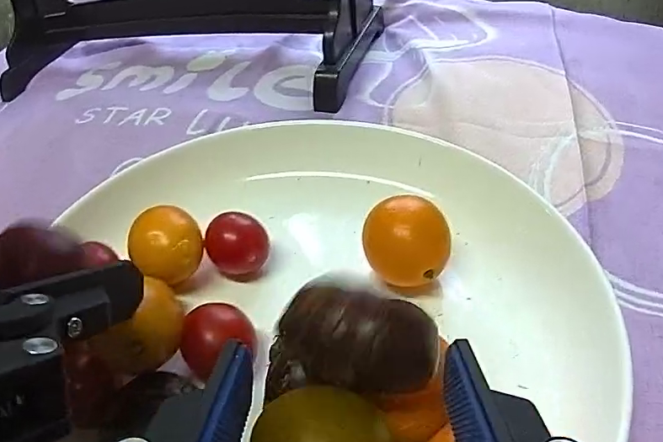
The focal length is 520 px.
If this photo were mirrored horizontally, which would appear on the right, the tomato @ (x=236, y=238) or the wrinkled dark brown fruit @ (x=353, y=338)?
the tomato
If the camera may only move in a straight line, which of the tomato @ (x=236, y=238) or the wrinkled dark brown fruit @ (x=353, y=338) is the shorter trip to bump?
the wrinkled dark brown fruit
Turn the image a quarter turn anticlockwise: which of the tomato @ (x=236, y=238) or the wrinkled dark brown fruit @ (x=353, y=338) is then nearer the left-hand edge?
the tomato
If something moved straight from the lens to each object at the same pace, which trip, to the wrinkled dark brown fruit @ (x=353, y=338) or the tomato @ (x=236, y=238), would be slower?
the tomato
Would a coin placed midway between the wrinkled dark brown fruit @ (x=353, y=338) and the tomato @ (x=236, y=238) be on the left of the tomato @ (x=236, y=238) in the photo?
no
